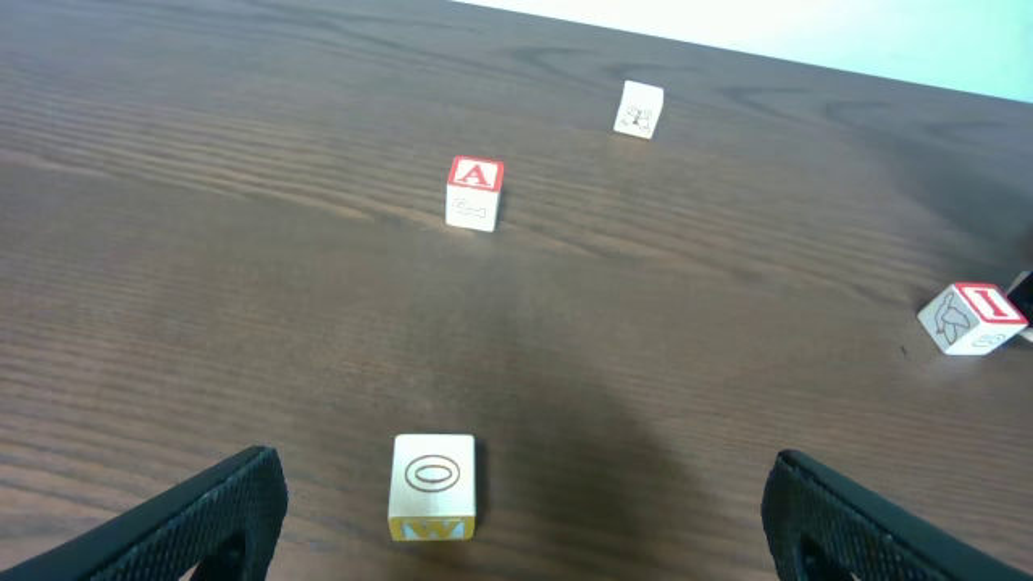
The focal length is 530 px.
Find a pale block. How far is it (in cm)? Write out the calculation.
Pixel: (475, 176)
Edge pixels: (468, 228), (478, 158)
Apparent size = sqrt((478 - 468)**2 + (228 - 158)**2) = 71 px
Real size ~ 4.1 cm
Depth = focal length * real size / apparent size = 530 * 4.1 / 71 = 30.6 cm
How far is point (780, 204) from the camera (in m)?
0.376
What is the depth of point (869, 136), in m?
0.463
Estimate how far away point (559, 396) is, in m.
0.249
